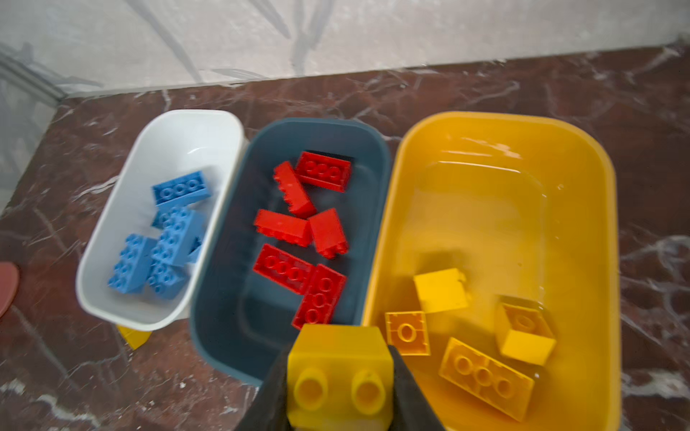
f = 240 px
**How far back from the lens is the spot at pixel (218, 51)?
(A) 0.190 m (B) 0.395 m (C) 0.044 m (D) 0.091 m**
B

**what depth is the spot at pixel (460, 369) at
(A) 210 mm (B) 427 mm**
A

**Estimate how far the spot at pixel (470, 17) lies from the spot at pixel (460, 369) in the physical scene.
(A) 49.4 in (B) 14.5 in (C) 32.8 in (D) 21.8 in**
B

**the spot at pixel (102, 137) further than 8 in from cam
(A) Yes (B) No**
A

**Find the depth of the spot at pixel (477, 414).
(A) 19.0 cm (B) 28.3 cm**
A

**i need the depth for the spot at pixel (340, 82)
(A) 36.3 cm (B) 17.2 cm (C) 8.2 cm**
A

